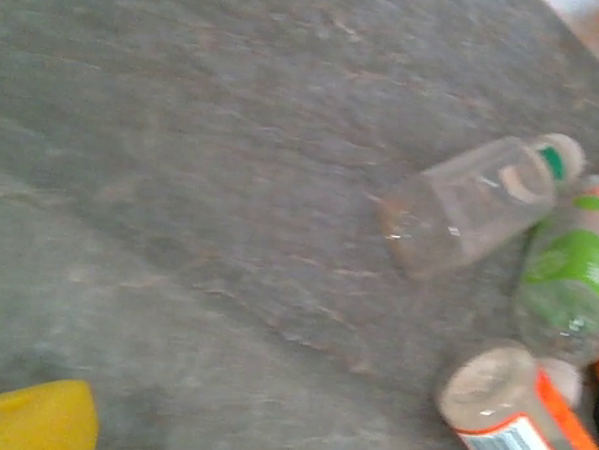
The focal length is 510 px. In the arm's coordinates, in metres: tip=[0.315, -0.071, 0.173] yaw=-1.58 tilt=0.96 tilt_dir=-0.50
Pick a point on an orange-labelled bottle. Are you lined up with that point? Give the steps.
Orange-labelled bottle: at (524, 440)
Spot straight below the gripper: (139, 396)
Error right in the picture ~ 0.171 m
Error up in the picture ~ -0.021 m
Picture right, in the arm's axes = (cos(yaw), sin(yaw)) = (cos(-1.58), sin(-1.58)) = (-0.009, -1.000)
Picture up, in the arm's axes = (-sin(yaw), cos(yaw)) = (1.000, -0.009)
Move = error right * picture right + error up * picture up = 0.171 * (-0.009, -1.000) + (-0.021) * (1.000, -0.009) = (-0.023, -0.171) m
New position = tip + move = (0.315, -0.071) + (-0.023, -0.171) = (0.292, -0.242) m
Distance to move = sqrt((-0.023)**2 + (-0.171)**2) = 0.173 m
Lined up (within 0.02 m)? 0.173 >= 0.02, so no
